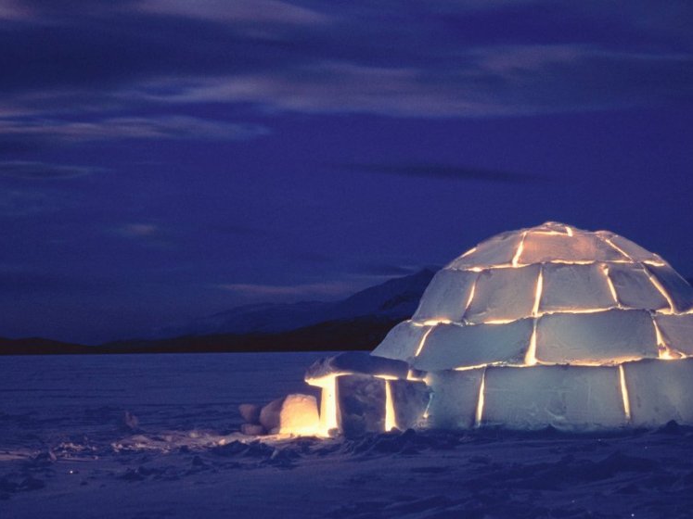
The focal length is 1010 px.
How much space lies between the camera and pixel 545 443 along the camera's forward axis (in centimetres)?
1154

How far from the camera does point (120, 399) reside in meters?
21.9

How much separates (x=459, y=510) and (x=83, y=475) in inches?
168

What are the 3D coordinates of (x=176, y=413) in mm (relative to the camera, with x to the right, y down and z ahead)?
(-2948, 2683, 17539)

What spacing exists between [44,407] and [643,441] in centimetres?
1256

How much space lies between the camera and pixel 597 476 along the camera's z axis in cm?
920

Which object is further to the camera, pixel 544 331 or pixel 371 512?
pixel 544 331

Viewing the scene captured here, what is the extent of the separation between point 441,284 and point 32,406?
32.4 ft

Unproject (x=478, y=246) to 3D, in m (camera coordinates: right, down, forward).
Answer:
(1.92, -0.18, 14.71)

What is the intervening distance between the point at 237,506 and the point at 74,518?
1293 mm

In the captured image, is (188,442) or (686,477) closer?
(686,477)

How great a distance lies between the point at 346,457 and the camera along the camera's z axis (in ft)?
36.5

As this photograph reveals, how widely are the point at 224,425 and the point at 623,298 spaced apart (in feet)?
19.9

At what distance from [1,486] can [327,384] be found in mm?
4817

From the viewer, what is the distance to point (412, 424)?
42.1 feet

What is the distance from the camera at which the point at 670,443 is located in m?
11.1

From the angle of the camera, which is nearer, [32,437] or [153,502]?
[153,502]

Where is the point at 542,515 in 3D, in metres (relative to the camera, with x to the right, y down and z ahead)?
(1.48, 1.94, 7.61)

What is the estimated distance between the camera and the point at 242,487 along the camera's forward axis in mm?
9195

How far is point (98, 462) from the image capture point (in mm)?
11233

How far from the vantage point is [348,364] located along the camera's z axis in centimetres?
1275

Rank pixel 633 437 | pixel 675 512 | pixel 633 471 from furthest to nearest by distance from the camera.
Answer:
pixel 633 437
pixel 633 471
pixel 675 512

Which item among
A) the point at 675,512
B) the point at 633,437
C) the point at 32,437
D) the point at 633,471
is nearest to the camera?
the point at 675,512
